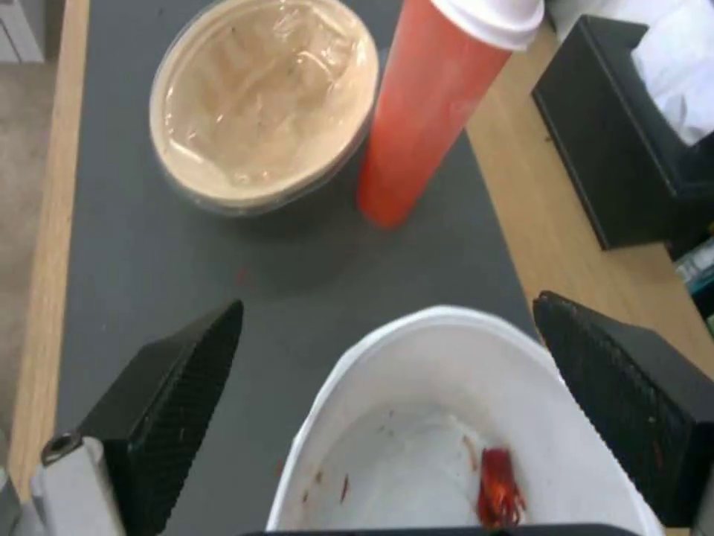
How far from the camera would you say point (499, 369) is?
259 millimetres

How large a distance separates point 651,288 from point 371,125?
1.302 feet

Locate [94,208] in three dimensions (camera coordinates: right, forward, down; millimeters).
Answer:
(-207, 279, -37)

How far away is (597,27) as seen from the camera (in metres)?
0.438

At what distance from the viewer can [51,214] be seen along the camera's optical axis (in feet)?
0.885

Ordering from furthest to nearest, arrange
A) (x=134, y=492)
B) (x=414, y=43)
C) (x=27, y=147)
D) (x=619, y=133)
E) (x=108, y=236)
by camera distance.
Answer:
(x=27, y=147), (x=619, y=133), (x=108, y=236), (x=414, y=43), (x=134, y=492)

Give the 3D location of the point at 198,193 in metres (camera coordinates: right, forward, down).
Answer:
(-0.109, 0.242, -0.039)

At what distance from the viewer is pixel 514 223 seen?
1.354 ft

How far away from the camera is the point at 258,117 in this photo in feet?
1.109

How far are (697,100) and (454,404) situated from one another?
0.371 m

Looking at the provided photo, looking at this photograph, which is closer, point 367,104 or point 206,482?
point 206,482

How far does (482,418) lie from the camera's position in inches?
11.45

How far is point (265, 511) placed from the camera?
245 millimetres

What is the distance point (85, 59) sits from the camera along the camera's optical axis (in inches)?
12.56

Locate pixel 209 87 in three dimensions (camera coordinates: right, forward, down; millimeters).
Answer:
(-126, 300, -115)

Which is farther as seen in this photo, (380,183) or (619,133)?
(619,133)

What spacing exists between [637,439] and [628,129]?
425 mm

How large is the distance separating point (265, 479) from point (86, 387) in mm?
128

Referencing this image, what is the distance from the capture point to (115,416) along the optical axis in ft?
0.240

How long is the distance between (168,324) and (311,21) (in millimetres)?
242

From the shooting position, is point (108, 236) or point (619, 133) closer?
point (108, 236)

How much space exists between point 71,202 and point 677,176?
56.8 cm

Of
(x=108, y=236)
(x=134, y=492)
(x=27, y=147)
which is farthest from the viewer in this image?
(x=27, y=147)
